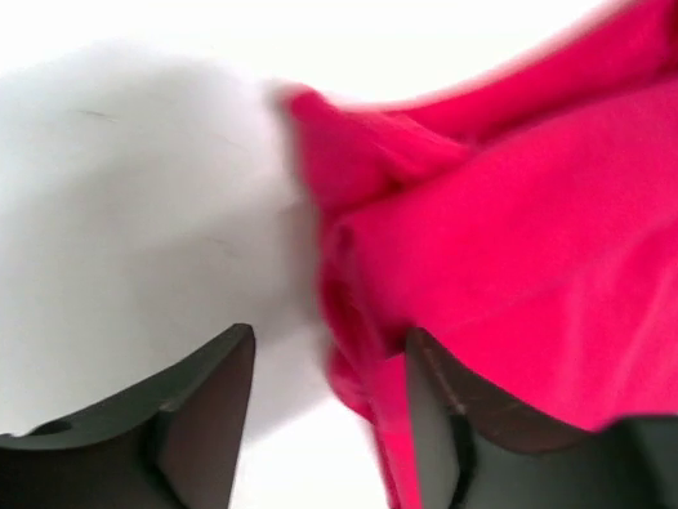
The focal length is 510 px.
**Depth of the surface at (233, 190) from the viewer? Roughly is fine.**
17 cm

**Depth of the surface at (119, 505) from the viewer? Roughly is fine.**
6 cm

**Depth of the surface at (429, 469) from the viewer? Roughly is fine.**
10 cm

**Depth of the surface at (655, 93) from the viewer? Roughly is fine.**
17 cm

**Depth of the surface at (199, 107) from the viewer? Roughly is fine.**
15 cm

